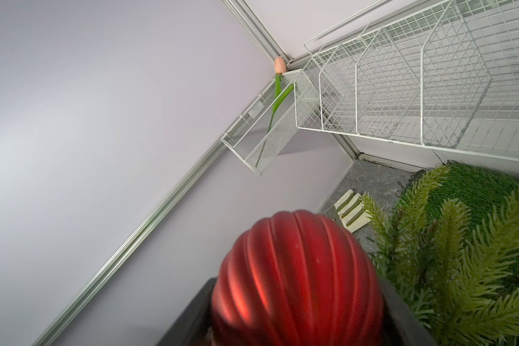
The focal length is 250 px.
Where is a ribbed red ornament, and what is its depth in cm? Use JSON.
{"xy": [297, 304], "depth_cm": 6.3}
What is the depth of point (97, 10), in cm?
58.2
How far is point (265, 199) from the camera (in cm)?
79.8
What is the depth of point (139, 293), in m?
0.680
